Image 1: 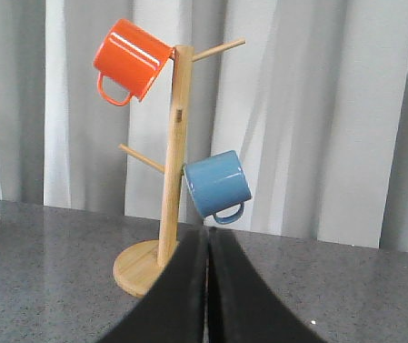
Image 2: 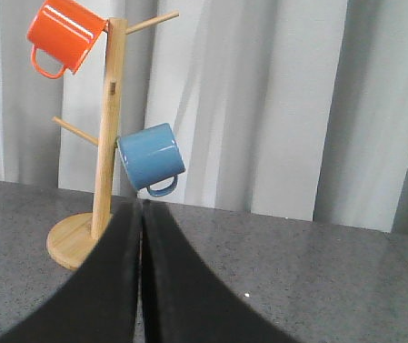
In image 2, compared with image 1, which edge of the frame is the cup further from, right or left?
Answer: right
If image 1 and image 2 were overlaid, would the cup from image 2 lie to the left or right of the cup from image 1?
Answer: left
